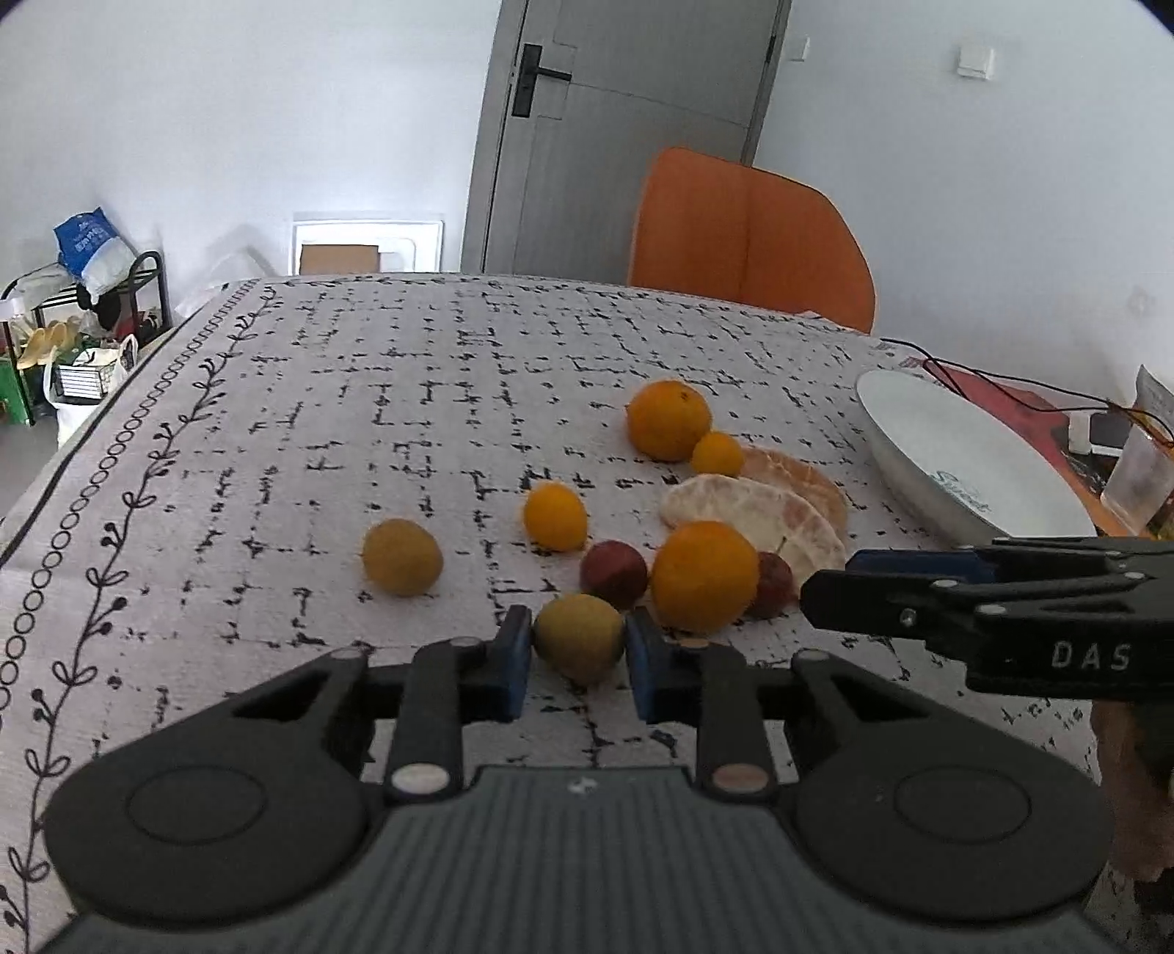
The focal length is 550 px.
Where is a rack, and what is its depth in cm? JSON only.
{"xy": [148, 266], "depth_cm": 118.7}
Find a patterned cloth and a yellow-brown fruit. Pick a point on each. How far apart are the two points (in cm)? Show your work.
Patterned cloth: at (181, 564), depth: about 15.8 cm
Yellow-brown fruit: at (401, 555), depth: about 16.8 cm
Gap across the image: about 8.8 cm
Depth gap = 16.8 - 15.8 = 1.0 cm
Total distance = sqrt(gap across the image^2 + depth gap^2) = sqrt(8.8^2 + 1.0^2) = 8.9 cm
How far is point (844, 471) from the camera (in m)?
0.297
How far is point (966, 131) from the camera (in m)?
0.749
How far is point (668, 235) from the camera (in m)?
0.677
